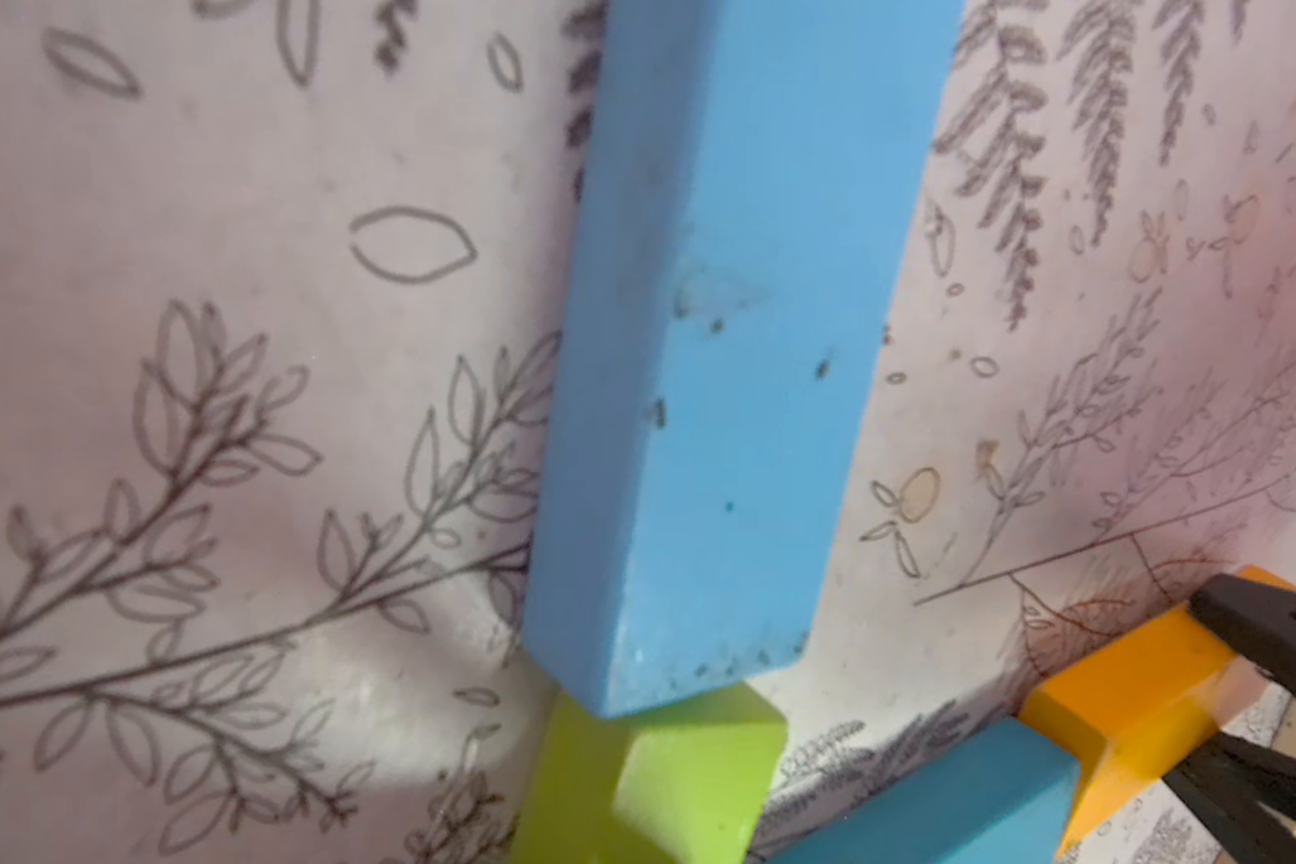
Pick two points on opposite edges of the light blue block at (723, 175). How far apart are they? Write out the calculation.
True size ≈ 3.0 cm
Edges: (588, 156), (915, 203)
Size in pixels = √((915 - 588)² + (203 - 156)²) = 330 px
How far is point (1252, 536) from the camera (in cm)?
20.3
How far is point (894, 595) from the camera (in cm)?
12.2
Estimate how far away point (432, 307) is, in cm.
6.9
